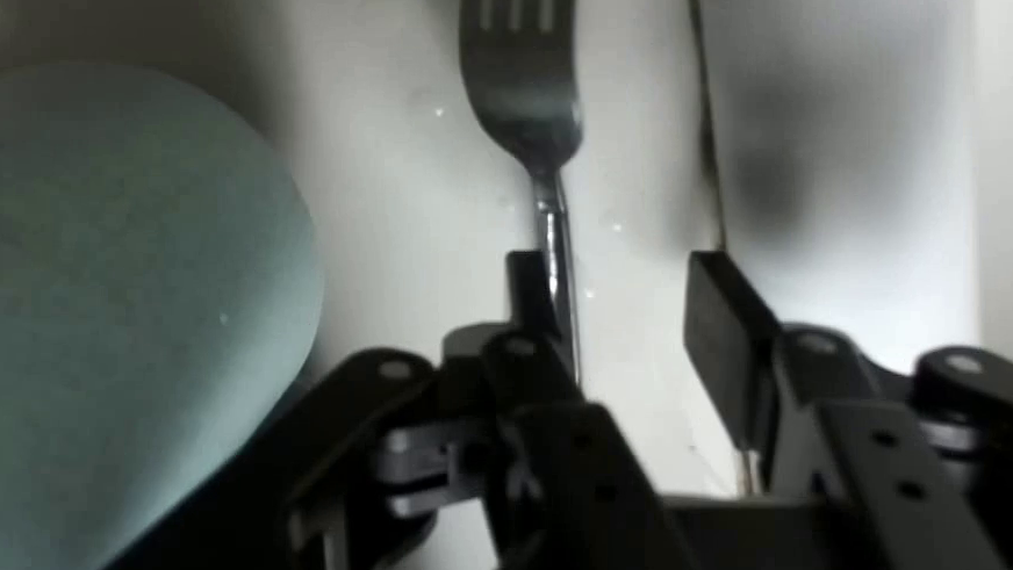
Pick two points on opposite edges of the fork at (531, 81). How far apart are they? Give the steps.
Actual span ≈ 2.3 cm
Edge pixels: (463, 79), (576, 83)
Apparent span = √((576 − 463)² + (83 − 79)²) = 113 px
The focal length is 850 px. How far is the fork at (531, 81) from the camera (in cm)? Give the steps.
Depth = focal length × actual span ÷ apparent span = 850 × 2.3 ÷ 113 = 17.3 cm
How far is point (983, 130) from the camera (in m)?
0.154
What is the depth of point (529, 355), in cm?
12.4
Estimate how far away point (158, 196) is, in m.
0.136
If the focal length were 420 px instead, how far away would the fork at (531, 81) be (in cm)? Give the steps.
Depth = focal length × actual span ÷ apparent span = 420 × 2.3 ÷ 113 = 8.5 cm
